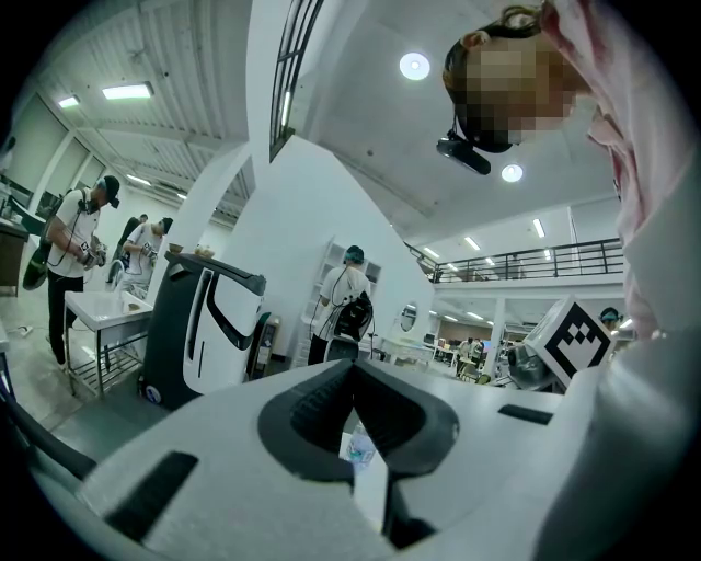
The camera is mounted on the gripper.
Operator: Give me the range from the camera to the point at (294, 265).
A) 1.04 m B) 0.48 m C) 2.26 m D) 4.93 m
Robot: C
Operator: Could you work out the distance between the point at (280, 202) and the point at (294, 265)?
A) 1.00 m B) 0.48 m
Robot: A
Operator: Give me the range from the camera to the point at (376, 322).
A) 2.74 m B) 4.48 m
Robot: A
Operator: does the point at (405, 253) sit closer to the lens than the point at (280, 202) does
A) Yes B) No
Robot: B
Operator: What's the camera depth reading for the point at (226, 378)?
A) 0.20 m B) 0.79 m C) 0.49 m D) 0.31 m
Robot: B
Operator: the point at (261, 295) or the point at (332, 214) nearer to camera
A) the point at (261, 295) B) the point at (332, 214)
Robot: A
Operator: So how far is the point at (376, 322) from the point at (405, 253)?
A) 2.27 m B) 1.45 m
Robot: B
